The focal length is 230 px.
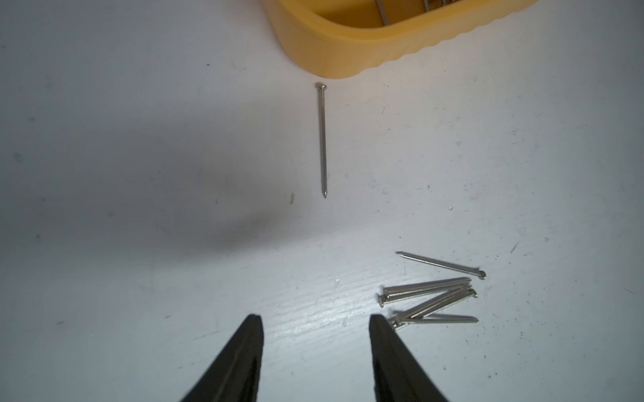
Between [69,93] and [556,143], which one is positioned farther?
[556,143]

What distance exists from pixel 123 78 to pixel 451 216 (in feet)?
0.823

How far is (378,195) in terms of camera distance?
172 mm

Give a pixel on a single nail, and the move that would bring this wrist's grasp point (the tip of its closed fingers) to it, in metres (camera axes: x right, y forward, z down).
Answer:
(323, 139), offset (0.003, 0.069, -0.090)

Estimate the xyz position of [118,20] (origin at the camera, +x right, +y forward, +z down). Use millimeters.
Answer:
(-129, 145, -107)

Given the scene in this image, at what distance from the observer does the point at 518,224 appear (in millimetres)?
190

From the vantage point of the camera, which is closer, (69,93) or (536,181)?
(69,93)

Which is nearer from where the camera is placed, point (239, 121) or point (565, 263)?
point (239, 121)

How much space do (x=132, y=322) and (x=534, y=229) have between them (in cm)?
31.5

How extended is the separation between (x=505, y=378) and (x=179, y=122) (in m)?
0.319

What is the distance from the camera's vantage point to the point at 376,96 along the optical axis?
6.68 inches

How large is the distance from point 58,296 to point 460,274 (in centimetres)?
28.4

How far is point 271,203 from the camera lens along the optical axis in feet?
0.527

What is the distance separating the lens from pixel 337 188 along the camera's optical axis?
167 millimetres

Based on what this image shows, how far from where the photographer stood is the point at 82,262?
14.5 cm

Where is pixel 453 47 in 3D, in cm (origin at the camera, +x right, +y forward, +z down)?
(10.6, 17.8, -11.0)

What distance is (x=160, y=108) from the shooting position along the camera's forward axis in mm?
149

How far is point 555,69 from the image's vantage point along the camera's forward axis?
191 mm
